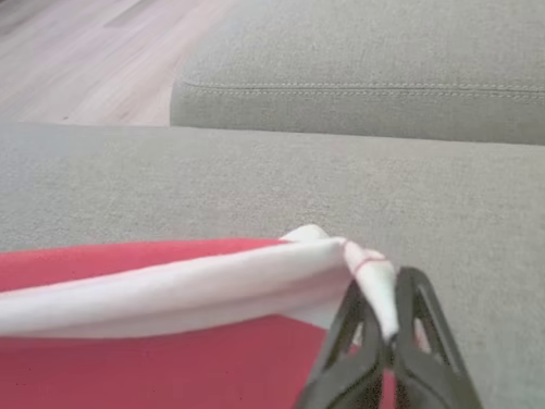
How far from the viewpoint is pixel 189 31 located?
5.640ft

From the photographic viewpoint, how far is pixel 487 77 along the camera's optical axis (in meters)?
0.450

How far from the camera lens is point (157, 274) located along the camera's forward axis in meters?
0.233

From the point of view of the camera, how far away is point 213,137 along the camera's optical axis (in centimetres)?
42.4

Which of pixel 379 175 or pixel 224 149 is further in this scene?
pixel 224 149

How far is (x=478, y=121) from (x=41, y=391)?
1.254 ft

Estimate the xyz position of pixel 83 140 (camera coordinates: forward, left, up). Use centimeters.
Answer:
(47.9, 15.0, 5.0)

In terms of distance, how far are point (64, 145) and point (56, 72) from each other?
1363 mm

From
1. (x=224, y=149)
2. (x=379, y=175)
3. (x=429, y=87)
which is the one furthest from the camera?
(x=429, y=87)

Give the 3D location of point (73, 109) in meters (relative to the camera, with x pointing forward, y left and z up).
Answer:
(1.485, 0.487, 0.234)

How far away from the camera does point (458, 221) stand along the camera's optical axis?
0.879ft

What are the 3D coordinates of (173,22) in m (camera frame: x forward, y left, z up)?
(1.812, 0.297, 0.566)

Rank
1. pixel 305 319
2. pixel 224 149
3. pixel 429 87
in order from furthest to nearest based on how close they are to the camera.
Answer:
pixel 429 87, pixel 224 149, pixel 305 319

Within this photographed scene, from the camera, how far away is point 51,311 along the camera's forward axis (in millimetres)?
245

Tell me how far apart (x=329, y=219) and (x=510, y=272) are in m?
0.104

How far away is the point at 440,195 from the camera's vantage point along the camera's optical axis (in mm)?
292

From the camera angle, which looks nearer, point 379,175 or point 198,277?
point 198,277

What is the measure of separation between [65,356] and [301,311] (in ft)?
0.332

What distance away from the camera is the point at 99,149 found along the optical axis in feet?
1.489

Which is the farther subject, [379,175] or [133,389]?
[379,175]

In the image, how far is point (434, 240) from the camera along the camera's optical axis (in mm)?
261

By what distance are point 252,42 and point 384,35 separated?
146 mm

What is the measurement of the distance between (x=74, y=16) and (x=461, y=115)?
192.3cm
